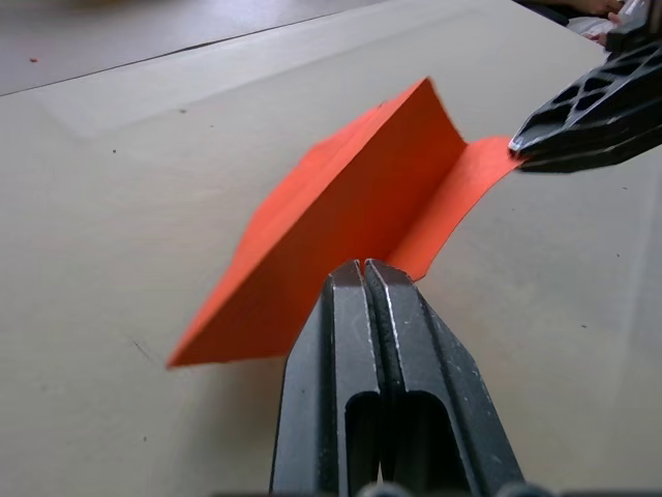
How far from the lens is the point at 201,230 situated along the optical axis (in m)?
0.204

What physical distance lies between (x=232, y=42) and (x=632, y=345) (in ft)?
1.125

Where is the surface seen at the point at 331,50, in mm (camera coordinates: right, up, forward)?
(1, 172, 356)

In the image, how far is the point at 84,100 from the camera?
0.248 meters

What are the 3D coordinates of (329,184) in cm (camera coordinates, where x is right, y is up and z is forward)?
(0.0, 2.1, 13.6)

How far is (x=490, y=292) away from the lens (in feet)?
0.705

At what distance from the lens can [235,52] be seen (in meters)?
0.321

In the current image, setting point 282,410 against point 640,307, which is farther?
point 640,307

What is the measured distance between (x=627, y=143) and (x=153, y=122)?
243mm

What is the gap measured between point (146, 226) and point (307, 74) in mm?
191

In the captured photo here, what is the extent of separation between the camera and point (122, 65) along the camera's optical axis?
28.1 centimetres

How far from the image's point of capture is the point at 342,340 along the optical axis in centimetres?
6.4

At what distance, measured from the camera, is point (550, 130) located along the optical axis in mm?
154

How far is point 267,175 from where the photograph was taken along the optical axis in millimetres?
240

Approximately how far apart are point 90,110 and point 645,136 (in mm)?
280

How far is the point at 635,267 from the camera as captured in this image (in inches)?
9.81

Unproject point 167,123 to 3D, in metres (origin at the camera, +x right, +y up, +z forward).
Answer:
(-0.101, 0.076, 0.252)

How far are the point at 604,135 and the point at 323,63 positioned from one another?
248 mm

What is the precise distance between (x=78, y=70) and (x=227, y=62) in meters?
0.101

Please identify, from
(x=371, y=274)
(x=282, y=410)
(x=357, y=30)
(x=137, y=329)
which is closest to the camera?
(x=282, y=410)

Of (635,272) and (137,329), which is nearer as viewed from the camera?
(137,329)

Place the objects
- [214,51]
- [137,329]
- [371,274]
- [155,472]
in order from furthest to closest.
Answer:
[214,51], [137,329], [155,472], [371,274]

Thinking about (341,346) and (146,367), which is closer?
(341,346)
